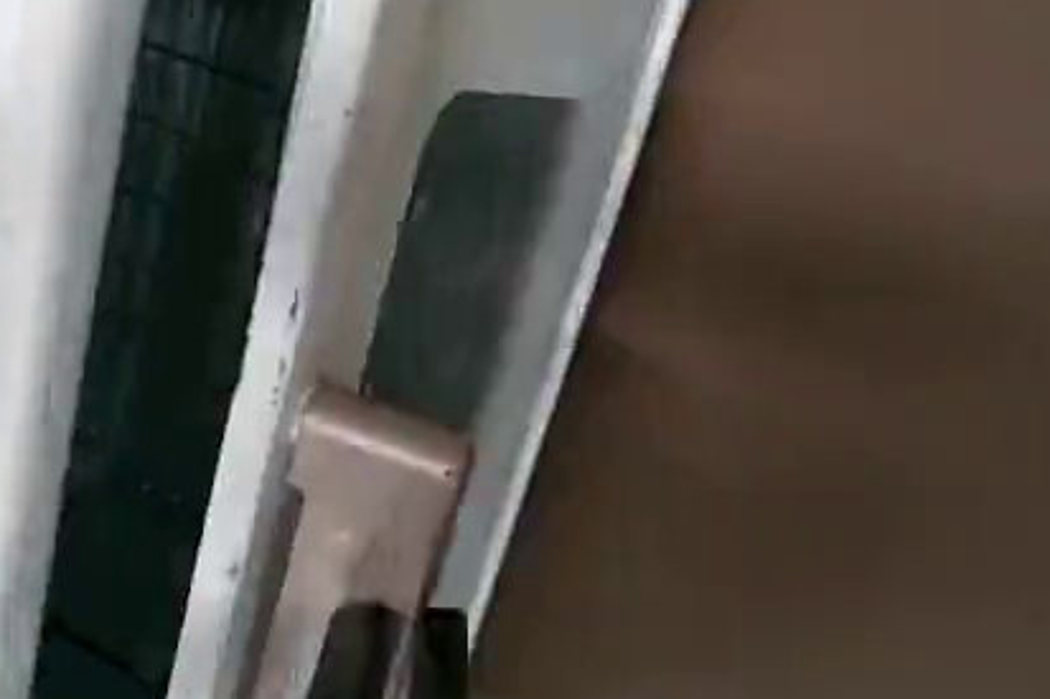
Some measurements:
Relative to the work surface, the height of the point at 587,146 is 1.4 in.
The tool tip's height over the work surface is 6.5 in.
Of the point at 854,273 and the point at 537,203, the point at 854,273 is lower.
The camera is 10.9 in above the work surface.
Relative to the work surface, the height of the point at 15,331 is 7.7 in.
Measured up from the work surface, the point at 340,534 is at 6.8 in.
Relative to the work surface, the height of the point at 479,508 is 1.2 in.
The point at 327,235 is 6.7 in above the work surface.
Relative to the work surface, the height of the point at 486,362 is 1.8 in.
